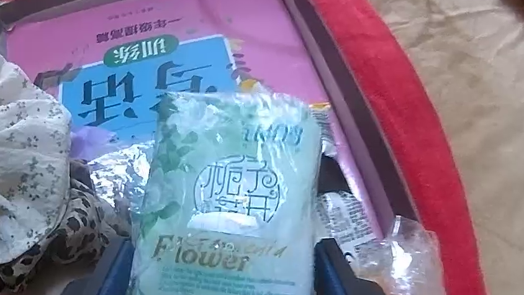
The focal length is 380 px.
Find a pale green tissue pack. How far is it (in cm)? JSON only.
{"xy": [222, 271], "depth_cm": 10.4}
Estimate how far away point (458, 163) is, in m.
0.195
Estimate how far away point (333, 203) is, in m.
0.154
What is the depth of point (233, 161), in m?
0.114
